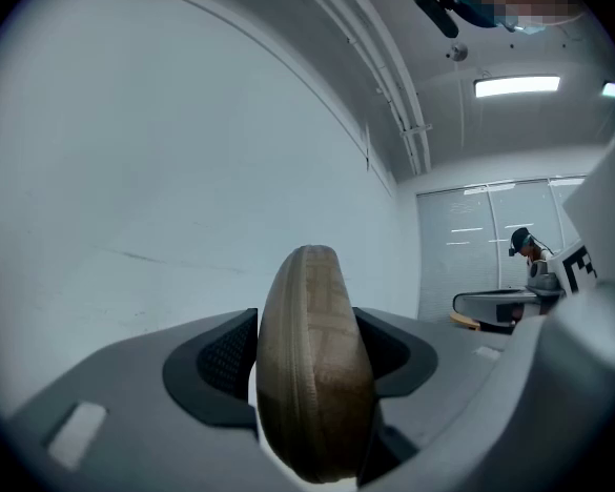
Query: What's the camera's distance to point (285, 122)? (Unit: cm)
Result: 55.8 cm, roughly.
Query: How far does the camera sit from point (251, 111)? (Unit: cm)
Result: Looks like 44.0 cm.
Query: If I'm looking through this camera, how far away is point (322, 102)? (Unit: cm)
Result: Close to 76.6 cm.
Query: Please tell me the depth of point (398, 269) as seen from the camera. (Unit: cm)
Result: It's 200.2 cm away.
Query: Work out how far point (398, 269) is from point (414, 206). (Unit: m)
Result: Roughly 0.921 m.
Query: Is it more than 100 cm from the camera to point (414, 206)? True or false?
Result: True
